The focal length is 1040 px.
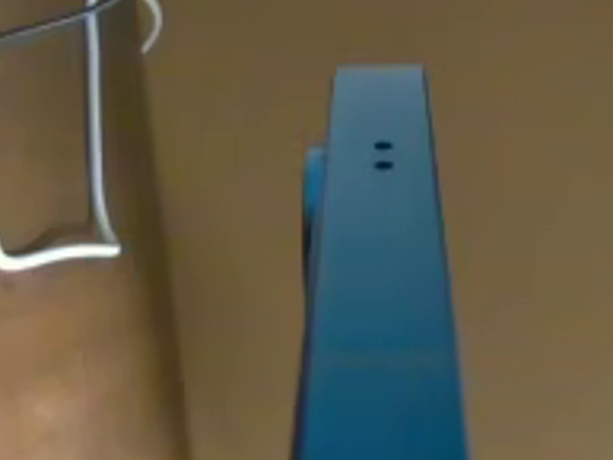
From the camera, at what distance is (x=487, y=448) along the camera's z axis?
934 millimetres

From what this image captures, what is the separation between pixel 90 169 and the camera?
0.82 meters

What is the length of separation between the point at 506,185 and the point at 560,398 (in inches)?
7.87

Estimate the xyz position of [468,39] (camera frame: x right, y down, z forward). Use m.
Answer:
(0.145, -0.166, 0.926)

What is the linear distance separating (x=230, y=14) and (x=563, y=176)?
1.095 ft

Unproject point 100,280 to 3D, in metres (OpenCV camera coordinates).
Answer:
(-0.158, 0.041, 0.815)

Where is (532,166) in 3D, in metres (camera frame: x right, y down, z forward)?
(0.202, -0.056, 0.920)

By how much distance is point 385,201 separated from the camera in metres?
0.12

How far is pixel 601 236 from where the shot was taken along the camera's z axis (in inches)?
35.89

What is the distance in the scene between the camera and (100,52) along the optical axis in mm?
875

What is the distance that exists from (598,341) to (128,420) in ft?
1.38

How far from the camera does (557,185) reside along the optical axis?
91.6 centimetres

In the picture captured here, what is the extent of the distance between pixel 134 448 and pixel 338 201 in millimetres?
760

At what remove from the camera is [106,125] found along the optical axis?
2.866 ft

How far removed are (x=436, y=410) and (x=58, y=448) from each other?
0.65 metres

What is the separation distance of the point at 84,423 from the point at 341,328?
2.232 feet

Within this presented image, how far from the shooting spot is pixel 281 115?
0.96 m

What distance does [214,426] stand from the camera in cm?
99.7
